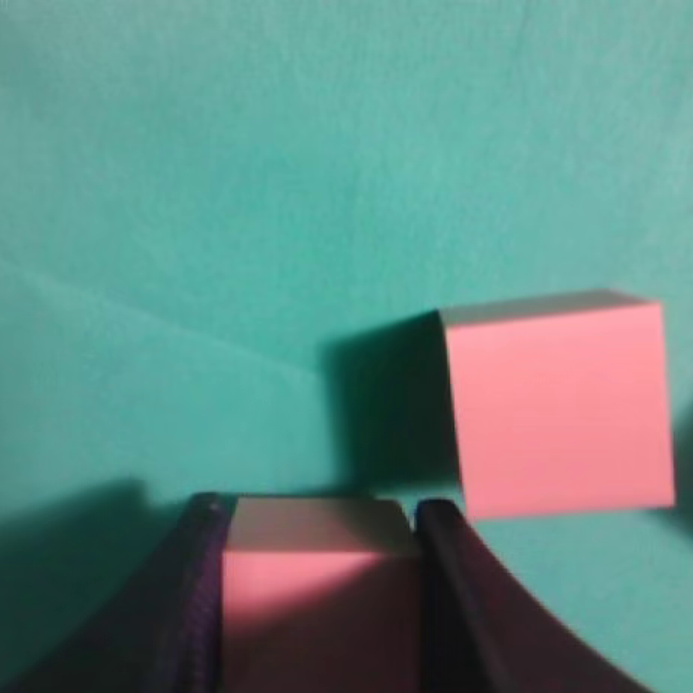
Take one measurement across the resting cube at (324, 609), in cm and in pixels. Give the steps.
True span: about 2.9 cm
Edge pixels: (224, 609), (417, 609)
Span in the image = 417 - 224 = 193 px
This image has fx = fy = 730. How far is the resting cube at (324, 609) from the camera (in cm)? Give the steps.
Distance from the camera = focal length * true span / span in the image = 730 * 2.9 / 193 = 11.0 cm
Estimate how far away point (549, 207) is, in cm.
13.2
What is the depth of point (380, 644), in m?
0.111
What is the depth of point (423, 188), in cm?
13.4
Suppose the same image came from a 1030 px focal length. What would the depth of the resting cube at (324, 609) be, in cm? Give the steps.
Distance from the camera = focal length * true span / span in the image = 1030 * 2.9 / 193 = 15.5 cm
